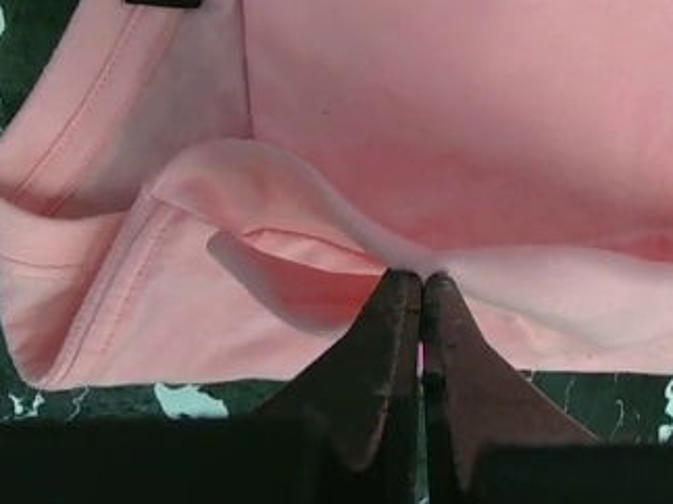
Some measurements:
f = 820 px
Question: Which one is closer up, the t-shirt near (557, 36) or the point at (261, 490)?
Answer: The point at (261, 490).

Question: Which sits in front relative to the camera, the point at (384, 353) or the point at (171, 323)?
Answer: The point at (384, 353).

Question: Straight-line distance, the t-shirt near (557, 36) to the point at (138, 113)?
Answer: 13.0 centimetres.

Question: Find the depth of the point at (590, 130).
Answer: 27.0 centimetres.

